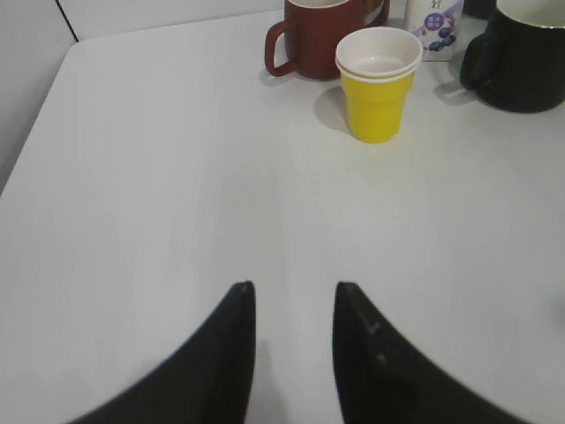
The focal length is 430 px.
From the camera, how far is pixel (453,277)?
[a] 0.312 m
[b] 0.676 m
[a] 0.312 m
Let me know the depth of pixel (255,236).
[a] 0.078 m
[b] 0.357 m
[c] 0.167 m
[b] 0.357 m
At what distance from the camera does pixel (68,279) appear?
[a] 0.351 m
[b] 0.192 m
[a] 0.351 m
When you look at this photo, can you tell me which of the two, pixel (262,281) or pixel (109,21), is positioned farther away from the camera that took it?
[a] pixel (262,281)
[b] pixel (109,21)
[b] pixel (109,21)
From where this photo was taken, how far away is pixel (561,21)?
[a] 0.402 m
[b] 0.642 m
[a] 0.402 m
